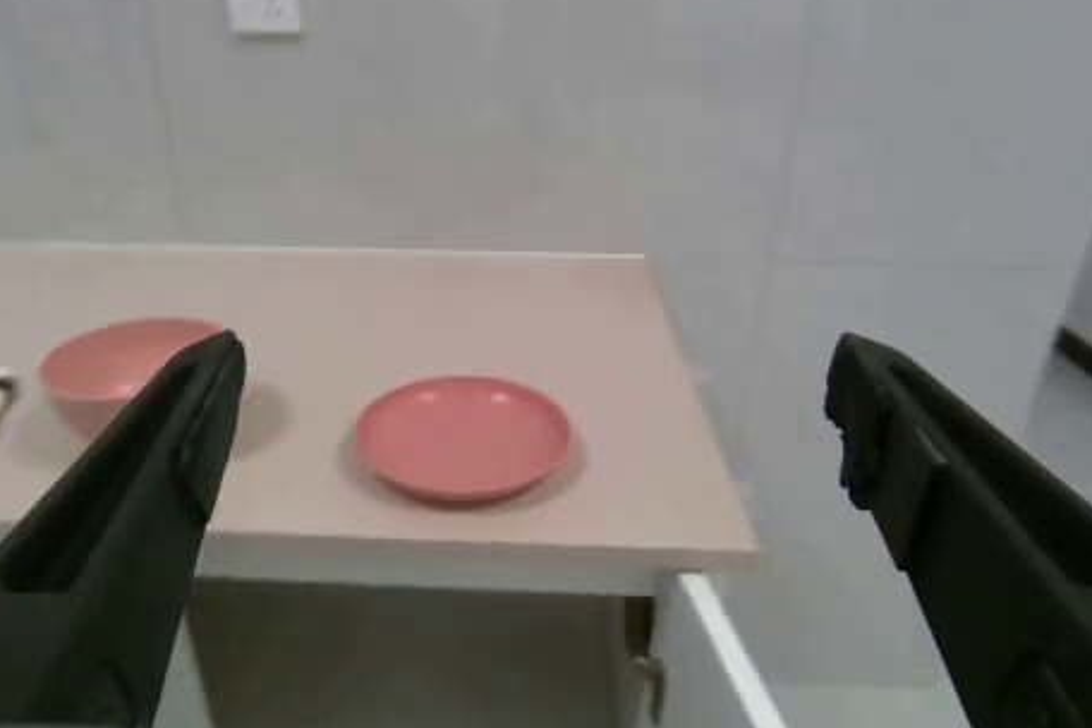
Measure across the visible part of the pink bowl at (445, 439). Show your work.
True span ≈ 16.3 cm
Edges: (358, 439), (571, 439)
Span in pixels = 571 - 358 = 213 px
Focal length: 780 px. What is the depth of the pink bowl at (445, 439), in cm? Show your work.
Depth = focal length · true span / span in pixels = 780 · 16.3 / 213 = 59.7 cm
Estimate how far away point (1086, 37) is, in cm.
86.9
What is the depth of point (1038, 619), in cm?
7.9
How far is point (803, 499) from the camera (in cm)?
123.8
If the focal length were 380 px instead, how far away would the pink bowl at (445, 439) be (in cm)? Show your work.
Depth = focal length · true span / span in pixels = 380 · 16.3 / 213 = 29.1 cm
